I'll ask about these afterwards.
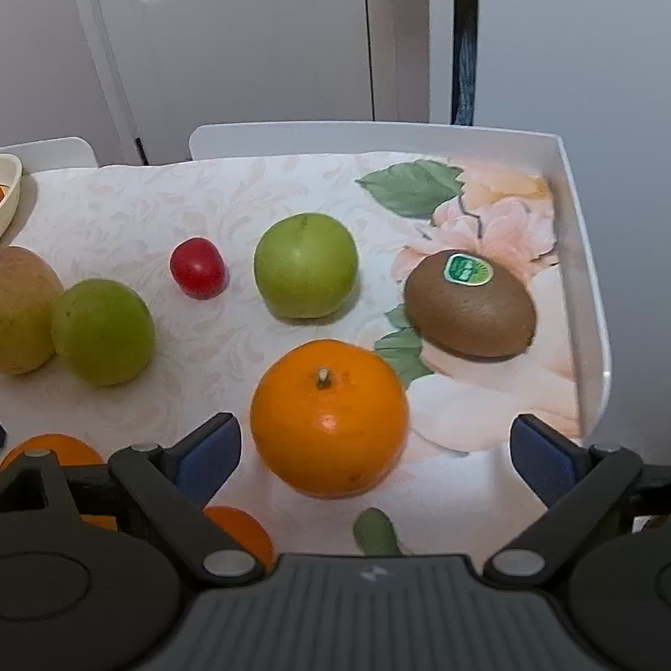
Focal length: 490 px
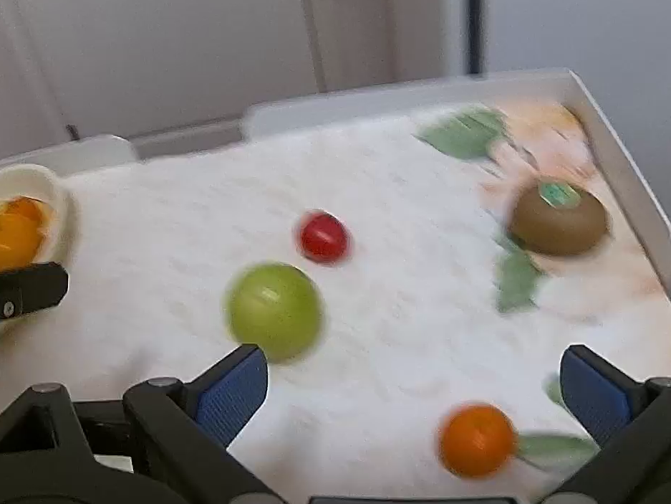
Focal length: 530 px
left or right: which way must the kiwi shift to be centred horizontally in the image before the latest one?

left

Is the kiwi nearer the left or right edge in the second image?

right

